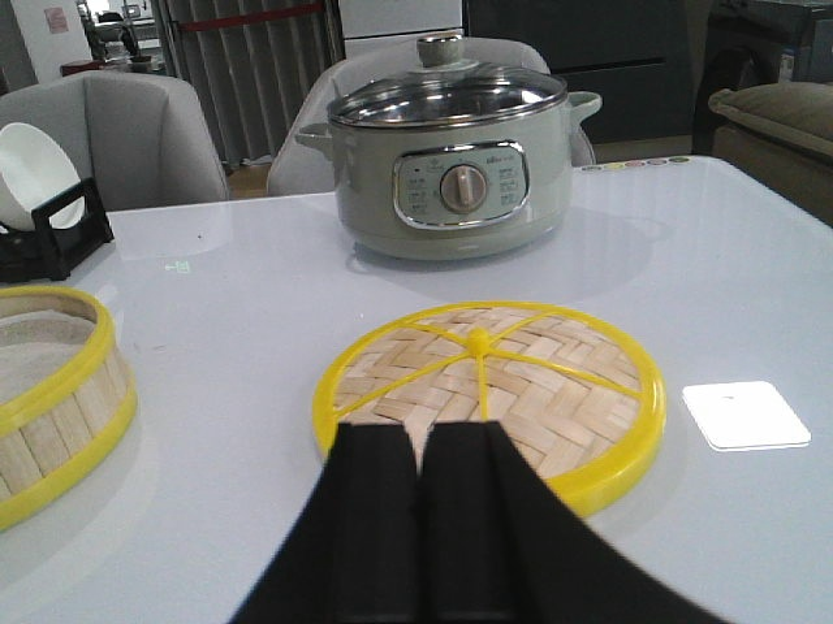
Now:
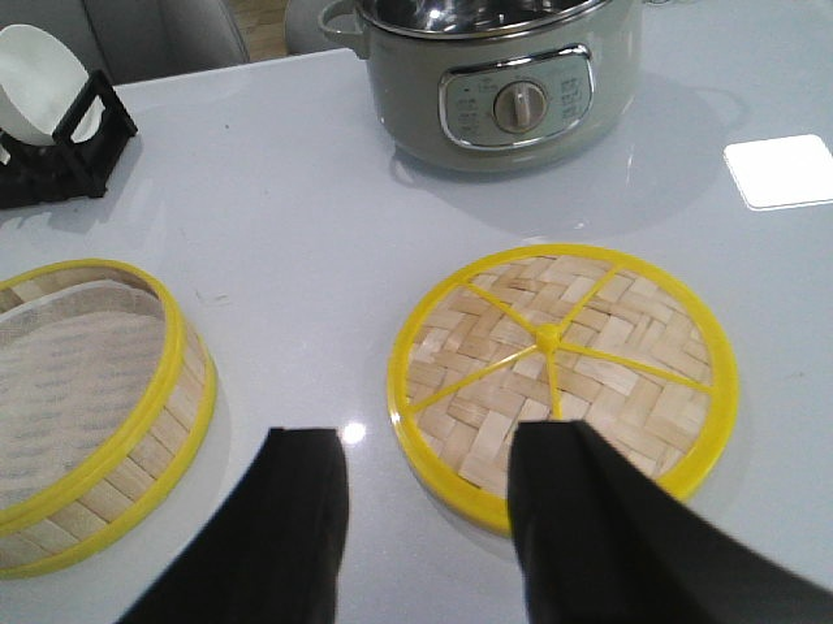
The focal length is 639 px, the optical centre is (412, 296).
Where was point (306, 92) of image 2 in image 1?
[278, 217]
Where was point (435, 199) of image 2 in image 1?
[385, 282]
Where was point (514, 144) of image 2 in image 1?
[459, 225]
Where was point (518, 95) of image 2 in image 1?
[461, 176]
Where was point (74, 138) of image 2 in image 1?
[52, 222]
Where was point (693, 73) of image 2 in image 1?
[621, 208]
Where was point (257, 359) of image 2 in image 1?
[183, 392]
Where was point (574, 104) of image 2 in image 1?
[511, 192]
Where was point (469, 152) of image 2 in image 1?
[418, 232]
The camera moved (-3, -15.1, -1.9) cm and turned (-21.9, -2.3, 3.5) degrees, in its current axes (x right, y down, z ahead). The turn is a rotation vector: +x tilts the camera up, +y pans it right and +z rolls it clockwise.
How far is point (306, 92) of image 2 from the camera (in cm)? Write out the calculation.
Match in image 1: (278, 217)
Lens distortion: small
Without the rotation = (278, 217) rotated by (21.9, 2.3, -3.5) degrees = (276, -46)
Disparity in y = -46 − 92 = -138 px
Pixels from centre = -46 − 296 = -342 px
Depth = (focal length × move down − pixels from centre × move ahead) ÷ disparity = (639 × (-15.1) − (-342) × (-1.9)) ÷ (-138) = (-9648.9 − 649.8) ÷ (-138) = -10298.7 ÷ (-138) = 74.6 cm
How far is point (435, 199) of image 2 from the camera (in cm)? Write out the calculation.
Match in image 1: (385, 282)
Lens distortion: small
Without the rotation = (385, 282) rotated by (21.9, 2.3, -3.5) degrees = (401, 24)
Disparity in y = 24 − 199 = -175 px
Pixels from centre = 24 − 296 = -272 px
Depth = (focal length × move down − pixels from centre × move ahead) ÷ disparity = (639 × (-15.1) − (-272) × (-1.9)) ÷ (-175) = (-9648.9 − 516.8) ÷ (-175) = -10165.7 ÷ (-175) = 58.1 cm
